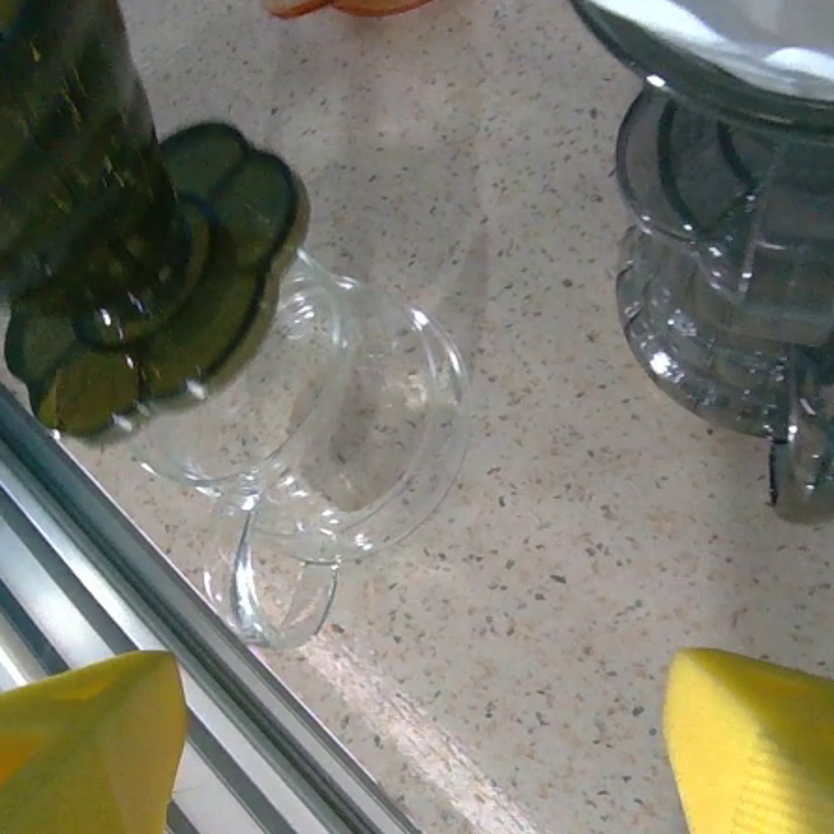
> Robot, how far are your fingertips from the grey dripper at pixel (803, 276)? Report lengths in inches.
approx. 3.0 in
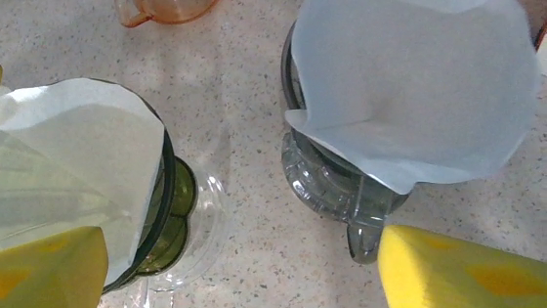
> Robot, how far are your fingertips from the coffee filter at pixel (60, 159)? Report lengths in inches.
approx. 5.4 in
